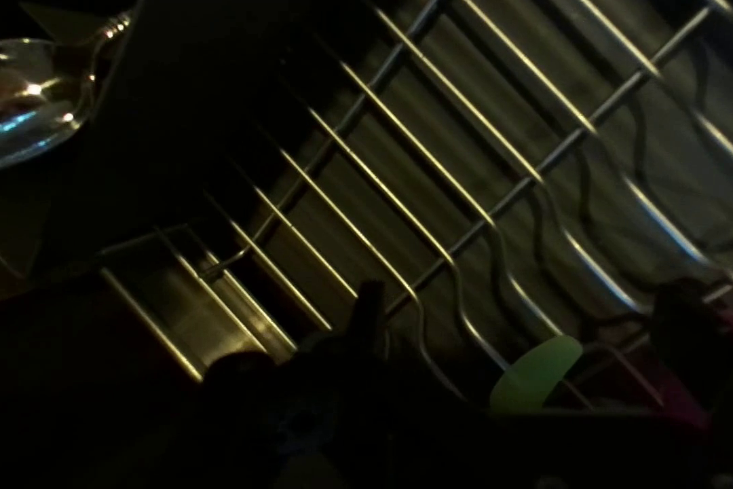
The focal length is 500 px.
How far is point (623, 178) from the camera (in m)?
0.23
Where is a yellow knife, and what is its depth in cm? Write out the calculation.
Pixel: (535, 375)
Edge pixels: (515, 361), (553, 389)
Size in the image = √((553 − 515)² + (389 − 361)²) = 47 px
Actual size ≈ 2.0 cm
Depth = focal length × actual size / size in the image = 500 × 2.0 / 47 = 21.3 cm
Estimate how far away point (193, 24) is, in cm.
17.6
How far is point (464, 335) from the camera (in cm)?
28.4
